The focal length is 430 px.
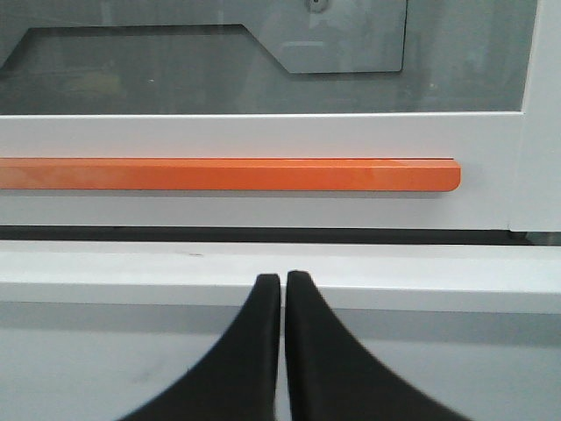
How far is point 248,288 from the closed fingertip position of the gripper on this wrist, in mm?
238

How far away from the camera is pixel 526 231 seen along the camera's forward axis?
15.13 inches

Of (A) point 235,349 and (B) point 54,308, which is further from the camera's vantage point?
(B) point 54,308

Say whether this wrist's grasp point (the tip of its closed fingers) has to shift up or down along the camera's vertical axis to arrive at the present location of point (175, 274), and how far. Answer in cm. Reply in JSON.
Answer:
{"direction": "down", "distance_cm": 3.6}

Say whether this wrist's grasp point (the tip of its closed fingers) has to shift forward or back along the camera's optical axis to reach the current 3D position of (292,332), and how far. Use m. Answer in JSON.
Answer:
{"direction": "back", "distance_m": 0.022}

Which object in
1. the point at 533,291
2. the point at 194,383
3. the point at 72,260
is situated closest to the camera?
the point at 194,383

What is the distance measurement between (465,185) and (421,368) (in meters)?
0.156

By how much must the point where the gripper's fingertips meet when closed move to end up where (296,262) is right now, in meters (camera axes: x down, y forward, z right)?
(0.028, 0.254, 0.013)

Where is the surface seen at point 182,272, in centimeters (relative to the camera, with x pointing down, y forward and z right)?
(6.5, 36.4, -8.3)

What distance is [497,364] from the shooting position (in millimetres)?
323

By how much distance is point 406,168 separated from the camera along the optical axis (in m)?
0.355

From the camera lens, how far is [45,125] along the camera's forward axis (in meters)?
0.389

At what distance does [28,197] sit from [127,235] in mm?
95

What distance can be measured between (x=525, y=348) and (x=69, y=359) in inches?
14.74

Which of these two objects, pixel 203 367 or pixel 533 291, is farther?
pixel 533 291

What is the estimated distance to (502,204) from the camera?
37.7 cm

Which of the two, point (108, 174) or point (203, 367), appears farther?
point (108, 174)

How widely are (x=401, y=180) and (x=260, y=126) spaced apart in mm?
128

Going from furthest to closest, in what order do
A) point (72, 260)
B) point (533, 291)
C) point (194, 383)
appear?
1. point (72, 260)
2. point (533, 291)
3. point (194, 383)

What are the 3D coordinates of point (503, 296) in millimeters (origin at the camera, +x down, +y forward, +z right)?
(77, 335, 170)

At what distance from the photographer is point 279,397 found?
38.9cm

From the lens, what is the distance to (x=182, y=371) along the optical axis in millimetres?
388

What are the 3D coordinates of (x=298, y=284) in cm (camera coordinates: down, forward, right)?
(2.2, 10.9, 0.4)

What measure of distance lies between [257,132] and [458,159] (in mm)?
172

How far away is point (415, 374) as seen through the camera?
1.190 ft

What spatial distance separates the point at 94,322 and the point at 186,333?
0.080 m

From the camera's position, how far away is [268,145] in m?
0.385
